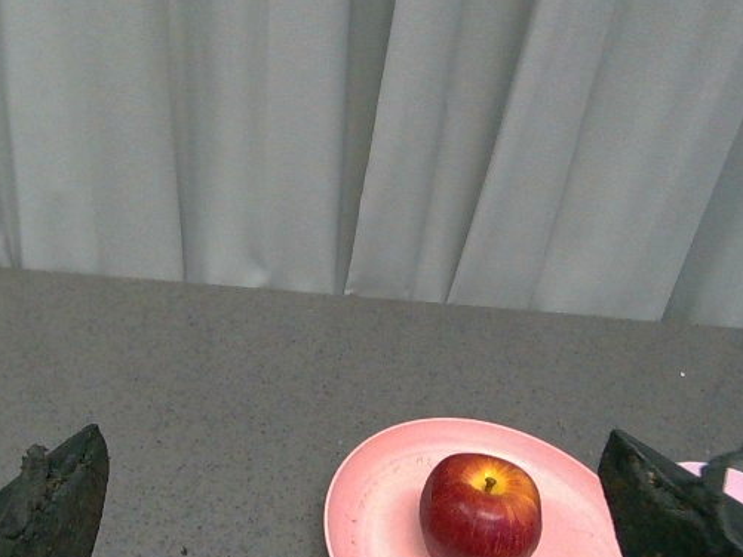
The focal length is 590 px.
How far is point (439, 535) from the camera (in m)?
0.370
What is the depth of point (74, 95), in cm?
62.5
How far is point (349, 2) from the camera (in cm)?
56.1
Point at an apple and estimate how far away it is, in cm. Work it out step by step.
Location: (481, 507)
Edge pixels: (420, 519), (542, 519)
Apparent span = 542 - 420 = 122 px
Actual span ~ 7.4 cm
Distance from the camera = focal length * actual span / apparent span = 590 * 7.4 / 122 = 35.8 cm
